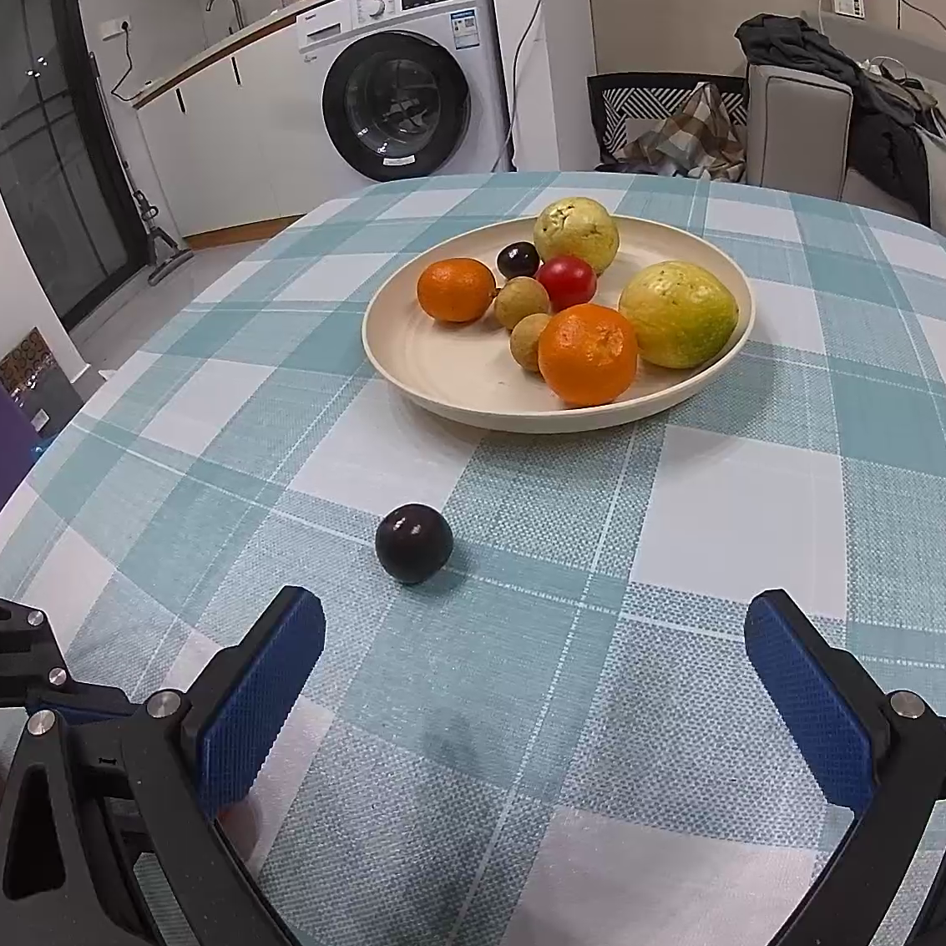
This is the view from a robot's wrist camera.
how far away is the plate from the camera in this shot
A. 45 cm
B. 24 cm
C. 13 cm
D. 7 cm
B
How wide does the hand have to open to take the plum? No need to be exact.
3 cm
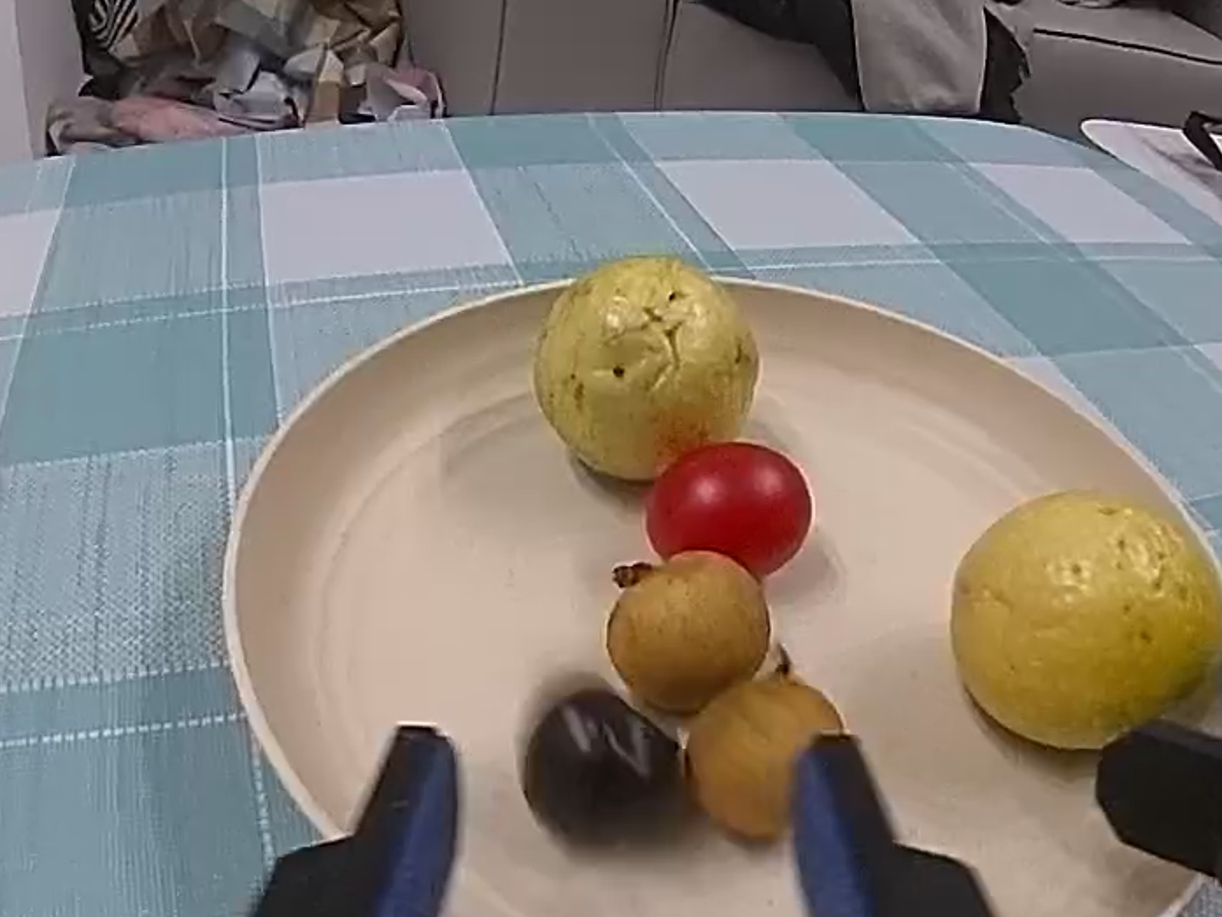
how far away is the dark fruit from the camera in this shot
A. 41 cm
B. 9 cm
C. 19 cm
C
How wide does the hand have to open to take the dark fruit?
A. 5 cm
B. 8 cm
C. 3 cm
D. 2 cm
C
